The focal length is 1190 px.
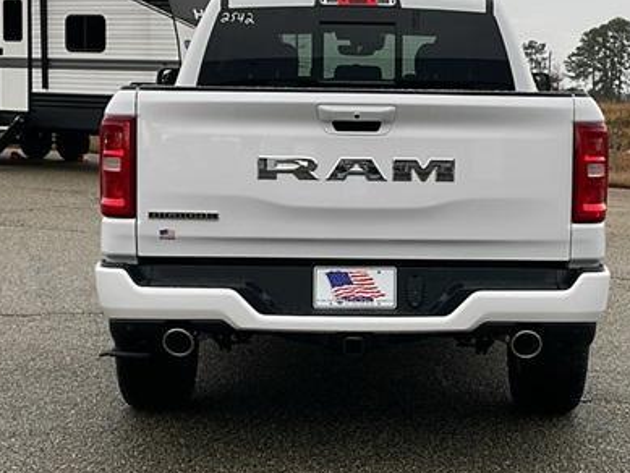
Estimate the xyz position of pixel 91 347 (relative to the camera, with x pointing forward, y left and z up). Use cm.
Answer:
(711, 130, -65)

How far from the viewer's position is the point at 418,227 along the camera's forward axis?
479 centimetres

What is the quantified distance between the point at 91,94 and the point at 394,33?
41.3 feet

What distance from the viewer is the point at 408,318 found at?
4.80m

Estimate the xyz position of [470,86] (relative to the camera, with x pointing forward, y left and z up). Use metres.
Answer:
(6.47, -0.85, 0.82)

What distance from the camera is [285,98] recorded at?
4.74 meters

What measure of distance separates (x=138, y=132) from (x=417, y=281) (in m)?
1.26

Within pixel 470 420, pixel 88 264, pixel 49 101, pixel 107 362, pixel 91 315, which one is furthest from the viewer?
pixel 49 101

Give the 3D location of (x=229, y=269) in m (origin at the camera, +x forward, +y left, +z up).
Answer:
(4.87, 0.34, -0.13)

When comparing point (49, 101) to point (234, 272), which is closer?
point (234, 272)

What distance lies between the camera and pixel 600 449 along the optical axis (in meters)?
5.11

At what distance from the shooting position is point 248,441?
17.2 feet

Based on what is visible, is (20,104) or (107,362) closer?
(107,362)

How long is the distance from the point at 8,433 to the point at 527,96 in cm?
271

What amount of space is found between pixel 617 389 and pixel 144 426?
2438 millimetres

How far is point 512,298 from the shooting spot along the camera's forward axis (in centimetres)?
474

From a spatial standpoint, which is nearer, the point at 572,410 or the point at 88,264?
the point at 572,410

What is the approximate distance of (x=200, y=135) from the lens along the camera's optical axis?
189 inches

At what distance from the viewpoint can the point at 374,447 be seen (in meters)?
5.17

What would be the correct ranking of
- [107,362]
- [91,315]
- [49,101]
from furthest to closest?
[49,101], [91,315], [107,362]

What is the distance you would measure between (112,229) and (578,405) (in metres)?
2.46

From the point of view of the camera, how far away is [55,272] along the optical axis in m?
9.70

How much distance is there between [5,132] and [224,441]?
1517 cm
